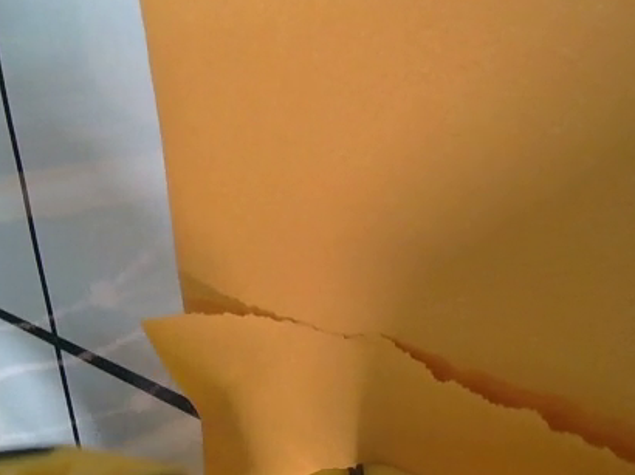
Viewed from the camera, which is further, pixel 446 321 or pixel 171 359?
pixel 171 359

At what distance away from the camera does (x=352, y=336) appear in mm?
87

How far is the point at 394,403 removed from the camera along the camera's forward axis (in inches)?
3.28

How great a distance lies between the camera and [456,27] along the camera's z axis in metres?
0.067

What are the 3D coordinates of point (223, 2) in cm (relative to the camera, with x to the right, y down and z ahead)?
(-1.4, -3.5, 9.4)

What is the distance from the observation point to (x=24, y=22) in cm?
14.5

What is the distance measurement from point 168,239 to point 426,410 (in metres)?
0.063

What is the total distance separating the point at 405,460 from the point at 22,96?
128 millimetres

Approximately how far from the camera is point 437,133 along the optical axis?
0.234 ft

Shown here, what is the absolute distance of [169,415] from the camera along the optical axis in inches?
5.36

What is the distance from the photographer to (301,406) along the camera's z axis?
0.098 metres

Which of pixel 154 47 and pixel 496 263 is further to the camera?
pixel 154 47

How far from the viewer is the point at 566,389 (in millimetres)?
65

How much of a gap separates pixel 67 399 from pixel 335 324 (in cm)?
12.4

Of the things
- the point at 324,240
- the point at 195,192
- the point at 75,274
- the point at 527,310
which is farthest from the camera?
the point at 75,274

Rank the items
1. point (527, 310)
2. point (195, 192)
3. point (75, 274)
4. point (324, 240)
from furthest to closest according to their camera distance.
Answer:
point (75, 274) → point (195, 192) → point (324, 240) → point (527, 310)

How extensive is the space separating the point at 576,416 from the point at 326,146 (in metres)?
0.046

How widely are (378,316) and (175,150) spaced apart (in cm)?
5.1

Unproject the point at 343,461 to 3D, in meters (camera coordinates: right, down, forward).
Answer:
(0.004, 0.035, 0.094)

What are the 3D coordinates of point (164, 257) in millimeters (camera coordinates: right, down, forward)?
(-30, 4, 122)

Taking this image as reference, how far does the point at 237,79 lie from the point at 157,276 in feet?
0.160

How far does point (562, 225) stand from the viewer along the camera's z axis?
62mm

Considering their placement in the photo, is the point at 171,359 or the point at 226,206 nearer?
the point at 226,206
